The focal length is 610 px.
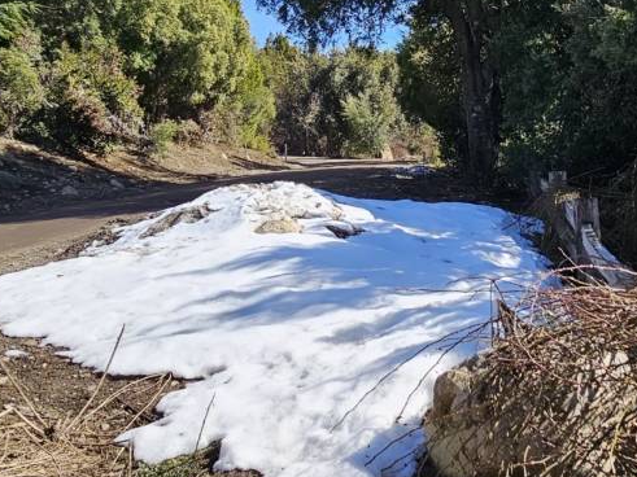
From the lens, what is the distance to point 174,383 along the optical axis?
378 centimetres

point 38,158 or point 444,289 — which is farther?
point 38,158

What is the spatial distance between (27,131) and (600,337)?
15.7 meters

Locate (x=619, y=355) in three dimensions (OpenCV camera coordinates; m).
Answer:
(1.08, 0.43, 2.02)

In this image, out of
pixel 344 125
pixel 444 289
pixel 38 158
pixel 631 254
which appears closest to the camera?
pixel 444 289

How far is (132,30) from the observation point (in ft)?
58.3

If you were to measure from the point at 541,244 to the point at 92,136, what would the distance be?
12.8 metres

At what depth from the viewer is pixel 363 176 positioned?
48.6 ft

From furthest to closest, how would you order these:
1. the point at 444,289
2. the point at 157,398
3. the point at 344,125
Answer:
the point at 344,125 > the point at 444,289 > the point at 157,398

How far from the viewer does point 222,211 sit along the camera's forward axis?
23.7 ft

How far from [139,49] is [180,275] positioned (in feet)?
46.9

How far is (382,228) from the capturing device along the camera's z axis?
7.06 meters

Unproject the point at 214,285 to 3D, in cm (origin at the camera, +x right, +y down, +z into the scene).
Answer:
(-69, 34, 508)

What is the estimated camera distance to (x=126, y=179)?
15.7m

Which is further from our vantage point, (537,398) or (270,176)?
(270,176)

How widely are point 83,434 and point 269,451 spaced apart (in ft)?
3.03

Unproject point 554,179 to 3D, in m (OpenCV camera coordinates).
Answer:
(3.41, -0.84, 8.21)

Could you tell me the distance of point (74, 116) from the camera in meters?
16.6

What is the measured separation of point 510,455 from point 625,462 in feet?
1.48

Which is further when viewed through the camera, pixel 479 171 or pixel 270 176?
pixel 270 176

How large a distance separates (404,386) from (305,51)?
14150 mm

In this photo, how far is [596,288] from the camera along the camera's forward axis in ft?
7.11

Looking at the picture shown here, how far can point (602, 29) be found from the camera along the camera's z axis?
7.59 metres
